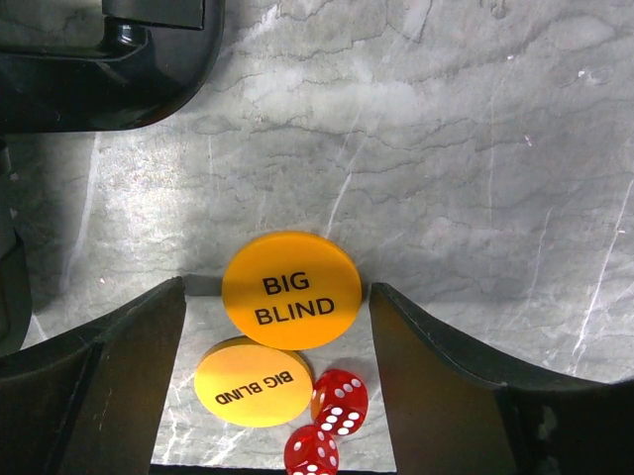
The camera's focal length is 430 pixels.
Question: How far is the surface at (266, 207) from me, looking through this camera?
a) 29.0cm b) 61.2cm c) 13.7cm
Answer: c

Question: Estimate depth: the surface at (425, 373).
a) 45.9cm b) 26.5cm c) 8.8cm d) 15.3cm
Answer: c

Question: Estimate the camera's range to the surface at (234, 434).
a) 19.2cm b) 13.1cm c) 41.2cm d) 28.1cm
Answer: a

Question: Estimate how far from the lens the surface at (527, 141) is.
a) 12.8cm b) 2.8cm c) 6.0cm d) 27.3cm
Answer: a

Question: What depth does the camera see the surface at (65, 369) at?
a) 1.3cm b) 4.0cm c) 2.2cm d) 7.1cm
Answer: d

